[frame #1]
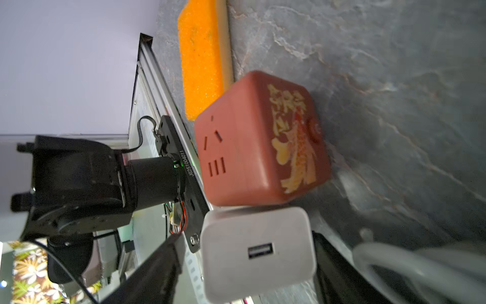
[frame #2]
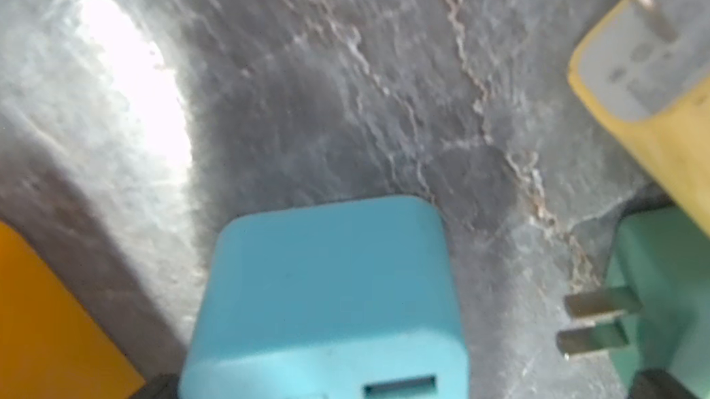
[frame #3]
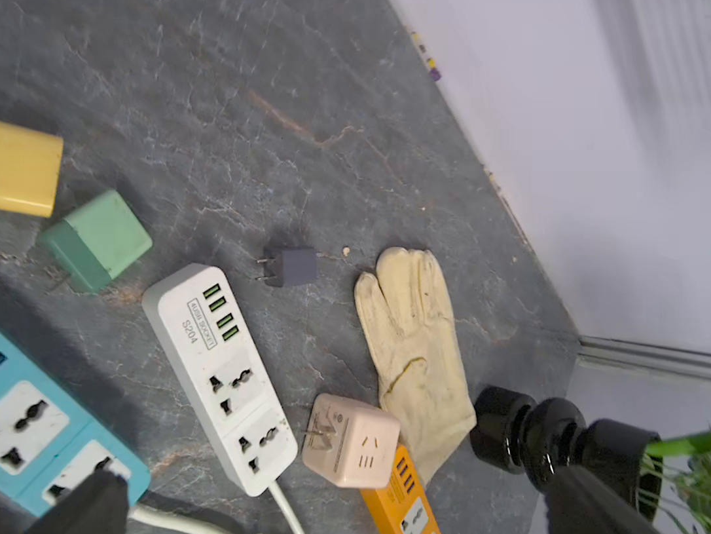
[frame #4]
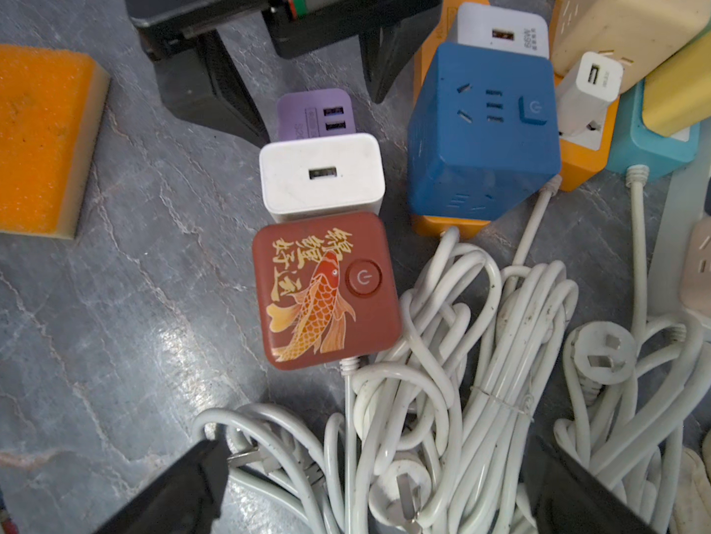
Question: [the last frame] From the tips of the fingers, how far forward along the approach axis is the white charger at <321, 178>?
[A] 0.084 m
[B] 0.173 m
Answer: [A]

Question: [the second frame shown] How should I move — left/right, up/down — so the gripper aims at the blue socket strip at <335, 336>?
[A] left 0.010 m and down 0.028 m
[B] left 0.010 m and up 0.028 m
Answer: [B]

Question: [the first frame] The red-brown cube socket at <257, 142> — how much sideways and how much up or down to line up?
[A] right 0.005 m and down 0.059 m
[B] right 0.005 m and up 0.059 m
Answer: [B]

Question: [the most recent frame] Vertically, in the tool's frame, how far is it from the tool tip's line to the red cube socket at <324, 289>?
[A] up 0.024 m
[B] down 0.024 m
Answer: [A]

